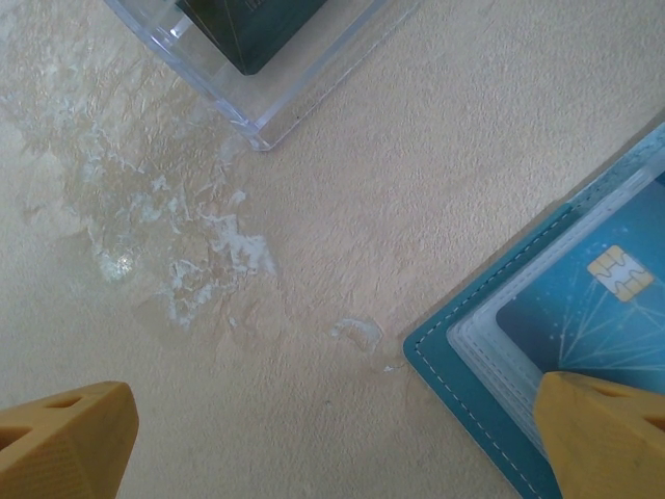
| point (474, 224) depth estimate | 11 cm |
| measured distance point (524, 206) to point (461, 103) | 3 cm |
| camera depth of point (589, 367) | 10 cm |
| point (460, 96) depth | 12 cm |
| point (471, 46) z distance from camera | 12 cm |
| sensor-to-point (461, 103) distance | 12 cm |
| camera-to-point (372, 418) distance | 11 cm |
